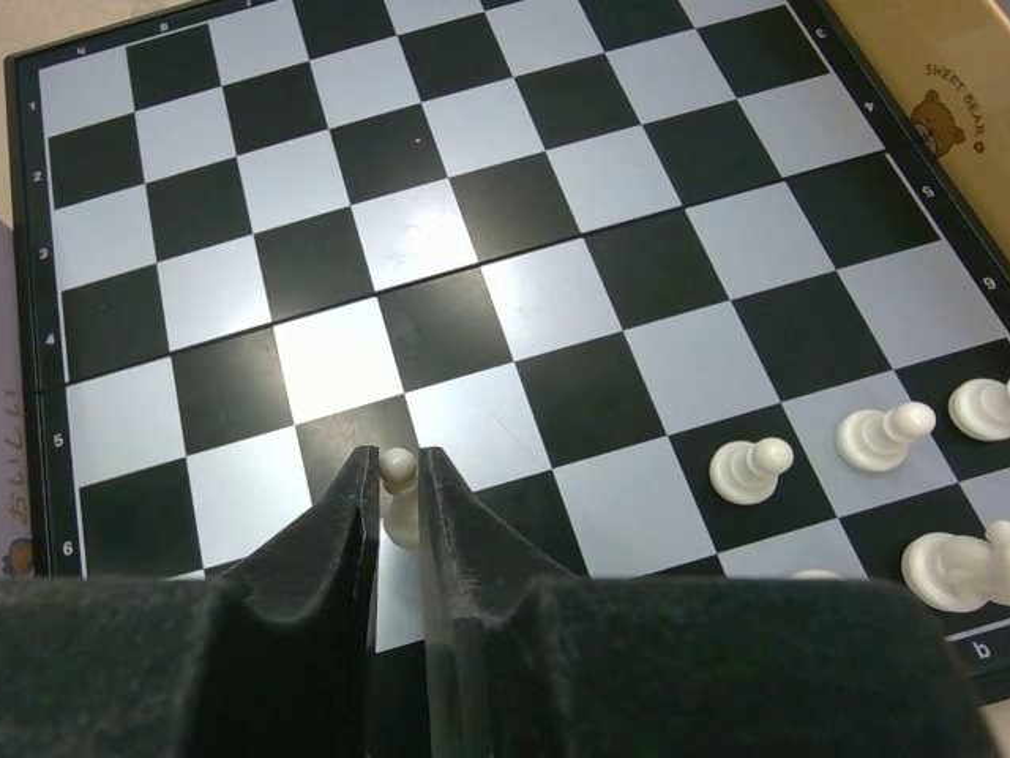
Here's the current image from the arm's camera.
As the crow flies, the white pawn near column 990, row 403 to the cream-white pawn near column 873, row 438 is 3.0 centimetres.
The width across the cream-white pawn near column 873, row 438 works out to 2.1 centimetres.
